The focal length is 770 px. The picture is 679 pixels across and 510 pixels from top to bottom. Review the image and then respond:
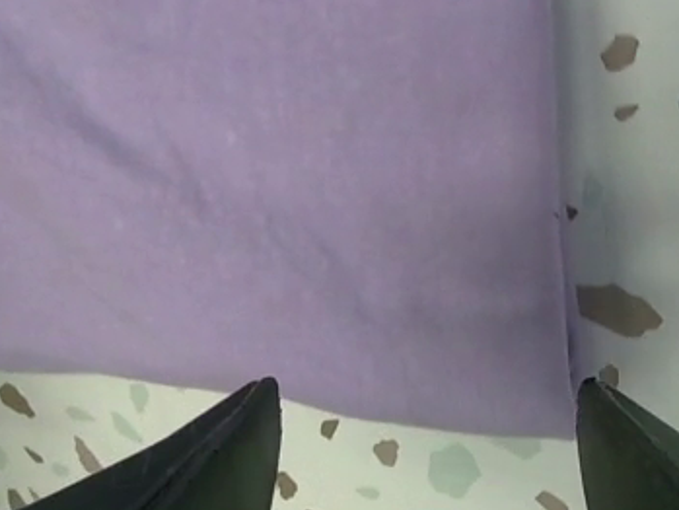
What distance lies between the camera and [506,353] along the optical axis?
7.56 inches

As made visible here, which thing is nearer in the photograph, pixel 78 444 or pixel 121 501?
pixel 121 501

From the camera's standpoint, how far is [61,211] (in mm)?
250

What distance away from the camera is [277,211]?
0.22m

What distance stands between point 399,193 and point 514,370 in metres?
0.05

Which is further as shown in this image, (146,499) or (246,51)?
(246,51)

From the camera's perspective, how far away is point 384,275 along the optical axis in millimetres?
204

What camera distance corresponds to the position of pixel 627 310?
6.97 inches

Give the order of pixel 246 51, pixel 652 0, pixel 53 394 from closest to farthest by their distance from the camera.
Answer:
pixel 652 0, pixel 246 51, pixel 53 394

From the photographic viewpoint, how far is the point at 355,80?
191 mm

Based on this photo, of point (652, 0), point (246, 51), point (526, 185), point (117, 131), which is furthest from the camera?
point (117, 131)

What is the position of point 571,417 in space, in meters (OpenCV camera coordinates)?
(0.059, 0.042, 0.188)

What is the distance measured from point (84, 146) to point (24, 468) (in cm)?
17.8

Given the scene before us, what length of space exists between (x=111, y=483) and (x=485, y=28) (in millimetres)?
124

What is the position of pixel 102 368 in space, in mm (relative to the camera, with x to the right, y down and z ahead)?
(-80, 39, 268)

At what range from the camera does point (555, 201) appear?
173 mm

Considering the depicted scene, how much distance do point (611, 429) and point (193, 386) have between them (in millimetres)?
161

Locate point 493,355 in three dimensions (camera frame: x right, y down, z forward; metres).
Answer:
(0.040, 0.026, 0.194)

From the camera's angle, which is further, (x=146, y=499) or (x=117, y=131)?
(x=117, y=131)

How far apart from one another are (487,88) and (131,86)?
0.352 feet

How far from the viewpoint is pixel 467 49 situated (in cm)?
17.3

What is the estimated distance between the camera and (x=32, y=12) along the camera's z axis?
0.24 metres

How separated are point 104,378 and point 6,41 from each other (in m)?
0.12
